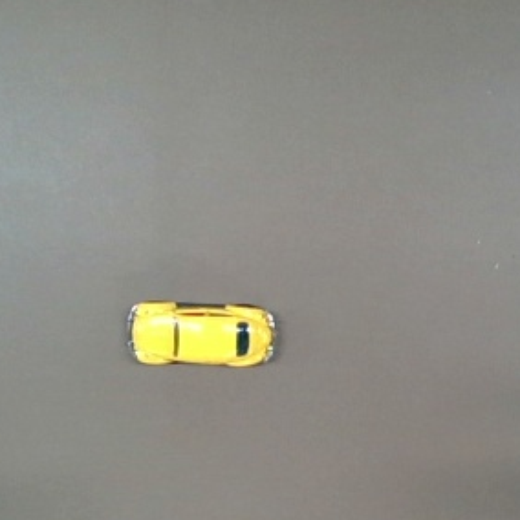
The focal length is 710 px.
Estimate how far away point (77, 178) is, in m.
0.538
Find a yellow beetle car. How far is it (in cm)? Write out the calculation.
Pixel: (233, 335)
Endpoints: (128, 332), (275, 335)
Apparent size = √((275 − 128)² + (335 − 332)²) = 147 px
Physical size ≈ 10.9 cm
Distance = focal length × physical size / apparent size = 710 × 10.9 / 147 = 52.6 cm
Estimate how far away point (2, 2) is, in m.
0.518
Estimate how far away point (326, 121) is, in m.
0.532
